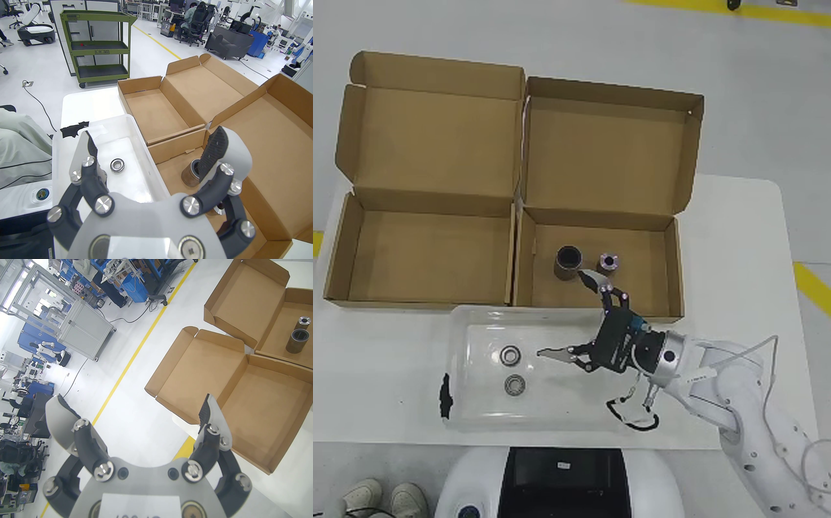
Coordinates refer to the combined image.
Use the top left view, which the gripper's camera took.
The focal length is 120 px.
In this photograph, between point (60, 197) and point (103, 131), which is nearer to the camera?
point (60, 197)

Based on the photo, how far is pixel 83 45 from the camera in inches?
51.03

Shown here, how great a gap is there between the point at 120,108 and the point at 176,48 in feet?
9.82

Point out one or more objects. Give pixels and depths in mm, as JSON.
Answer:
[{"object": "cylinder", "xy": [189, 176], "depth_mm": 281}]

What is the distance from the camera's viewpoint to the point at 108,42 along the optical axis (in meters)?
1.41

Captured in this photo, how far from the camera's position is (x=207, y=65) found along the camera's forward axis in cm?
54.9

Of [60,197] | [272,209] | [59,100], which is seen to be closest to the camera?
[60,197]

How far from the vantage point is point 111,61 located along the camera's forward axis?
64.11 inches

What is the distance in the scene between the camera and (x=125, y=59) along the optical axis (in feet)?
5.58

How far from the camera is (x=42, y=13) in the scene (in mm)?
2887

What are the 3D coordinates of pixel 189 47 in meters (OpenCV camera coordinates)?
(0.982, -1.994, 3.006)

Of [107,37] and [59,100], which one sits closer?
[59,100]

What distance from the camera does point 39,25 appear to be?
210.6 cm

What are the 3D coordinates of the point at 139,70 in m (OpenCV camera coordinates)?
(-0.209, -0.823, 1.830)

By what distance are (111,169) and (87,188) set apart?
26.4cm

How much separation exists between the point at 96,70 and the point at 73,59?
31.3 cm

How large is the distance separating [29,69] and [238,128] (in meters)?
2.52

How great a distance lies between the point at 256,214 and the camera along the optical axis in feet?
0.83
